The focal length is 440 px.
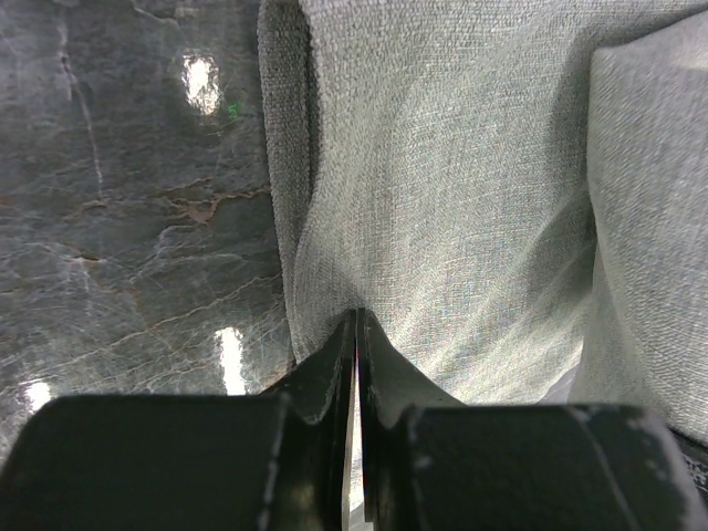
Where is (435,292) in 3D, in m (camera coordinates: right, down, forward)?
(0.028, 0.009, 0.163)

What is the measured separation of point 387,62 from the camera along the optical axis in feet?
0.336

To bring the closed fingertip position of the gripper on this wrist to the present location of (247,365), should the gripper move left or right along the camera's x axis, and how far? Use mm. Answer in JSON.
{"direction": "left", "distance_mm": 34}

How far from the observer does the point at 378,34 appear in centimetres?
9.7

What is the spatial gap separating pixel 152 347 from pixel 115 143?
5.5 centimetres

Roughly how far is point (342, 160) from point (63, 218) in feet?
0.207

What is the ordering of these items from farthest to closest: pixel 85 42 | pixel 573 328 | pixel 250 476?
pixel 573 328
pixel 85 42
pixel 250 476

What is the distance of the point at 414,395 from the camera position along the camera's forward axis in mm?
81

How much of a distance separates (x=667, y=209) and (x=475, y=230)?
0.059m

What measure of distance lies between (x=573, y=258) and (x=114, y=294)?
18.7cm

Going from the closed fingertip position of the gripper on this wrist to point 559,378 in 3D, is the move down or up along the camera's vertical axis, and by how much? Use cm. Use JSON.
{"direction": "down", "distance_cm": 5.3}

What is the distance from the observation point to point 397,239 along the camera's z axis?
5.43 inches

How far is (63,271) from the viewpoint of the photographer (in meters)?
0.092

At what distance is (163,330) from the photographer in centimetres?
11.3

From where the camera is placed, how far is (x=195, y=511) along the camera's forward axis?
0.029 metres

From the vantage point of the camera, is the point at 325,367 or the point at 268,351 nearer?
the point at 325,367

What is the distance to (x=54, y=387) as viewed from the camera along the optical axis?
4.13 inches

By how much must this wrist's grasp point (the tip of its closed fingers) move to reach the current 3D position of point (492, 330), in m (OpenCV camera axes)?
(0.063, 0.011, 0.051)

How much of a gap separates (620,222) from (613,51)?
5.6 cm

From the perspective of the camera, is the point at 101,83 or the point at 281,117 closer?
the point at 101,83

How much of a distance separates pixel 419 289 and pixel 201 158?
0.089 meters

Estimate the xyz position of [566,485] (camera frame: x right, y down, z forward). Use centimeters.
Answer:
(1.5, 1.5, 3.0)

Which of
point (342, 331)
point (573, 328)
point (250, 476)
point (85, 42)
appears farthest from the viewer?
point (573, 328)

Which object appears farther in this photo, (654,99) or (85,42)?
(654,99)

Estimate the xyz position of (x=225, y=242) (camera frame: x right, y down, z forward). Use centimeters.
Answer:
(-3.4, -0.6, 11.0)

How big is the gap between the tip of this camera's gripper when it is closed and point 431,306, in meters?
0.034

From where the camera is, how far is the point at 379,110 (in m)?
0.110
